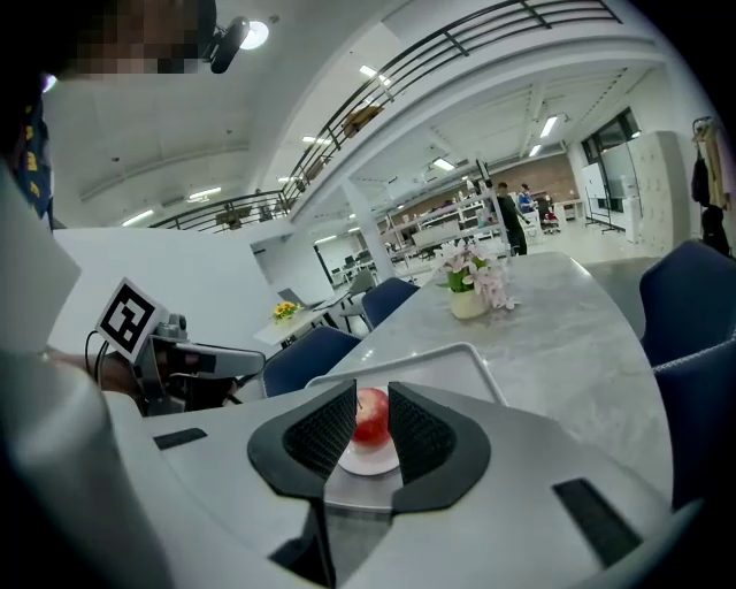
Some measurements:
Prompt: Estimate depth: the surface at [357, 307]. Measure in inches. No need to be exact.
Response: Approximately 82 inches.

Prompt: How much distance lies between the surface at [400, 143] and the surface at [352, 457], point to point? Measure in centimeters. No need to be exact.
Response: Close to 341 centimeters.

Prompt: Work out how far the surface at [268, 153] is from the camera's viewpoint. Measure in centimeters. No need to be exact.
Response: Roughly 377 centimeters.

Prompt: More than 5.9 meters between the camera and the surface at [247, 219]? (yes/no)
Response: No

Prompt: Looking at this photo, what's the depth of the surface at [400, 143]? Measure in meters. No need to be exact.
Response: Its depth is about 2.19 meters.

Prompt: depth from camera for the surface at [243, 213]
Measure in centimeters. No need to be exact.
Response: Approximately 377 centimeters.

